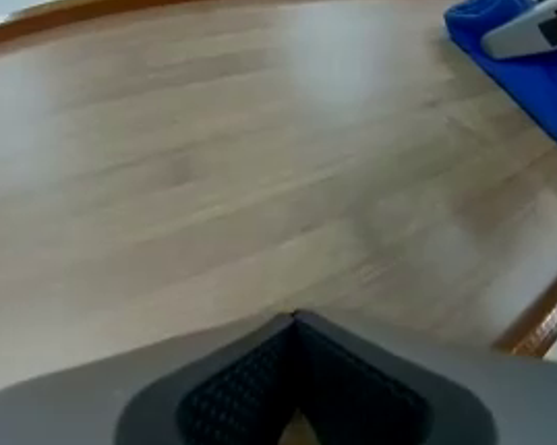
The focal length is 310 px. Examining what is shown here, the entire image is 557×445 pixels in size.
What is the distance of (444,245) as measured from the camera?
0.471 feet

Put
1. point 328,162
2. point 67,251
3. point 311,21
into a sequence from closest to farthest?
point 67,251, point 328,162, point 311,21

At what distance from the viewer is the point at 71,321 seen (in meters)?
0.111

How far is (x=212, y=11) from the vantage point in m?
0.195

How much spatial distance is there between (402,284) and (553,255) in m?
0.104

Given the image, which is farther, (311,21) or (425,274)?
(311,21)

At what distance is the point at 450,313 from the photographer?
0.130 m

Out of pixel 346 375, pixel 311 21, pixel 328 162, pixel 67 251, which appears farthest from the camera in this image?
pixel 311 21

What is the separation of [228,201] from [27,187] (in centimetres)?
9.7

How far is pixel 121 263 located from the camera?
4.83 inches

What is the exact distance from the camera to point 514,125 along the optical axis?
190mm

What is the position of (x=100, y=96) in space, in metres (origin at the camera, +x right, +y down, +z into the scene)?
(-0.101, -0.067, 0.153)

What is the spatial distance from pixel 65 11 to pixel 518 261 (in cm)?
32.2

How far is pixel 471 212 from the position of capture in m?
0.153

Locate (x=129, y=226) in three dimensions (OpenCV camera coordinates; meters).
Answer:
(-0.063, 0.003, 0.129)

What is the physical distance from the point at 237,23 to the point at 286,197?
14.1cm

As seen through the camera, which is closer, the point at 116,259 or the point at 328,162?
the point at 116,259

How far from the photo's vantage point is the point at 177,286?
0.123 metres

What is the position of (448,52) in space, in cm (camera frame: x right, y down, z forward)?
(14.3, -13.7, 21.6)

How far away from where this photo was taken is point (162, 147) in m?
0.146

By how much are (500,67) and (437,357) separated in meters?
0.236

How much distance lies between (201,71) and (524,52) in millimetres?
229
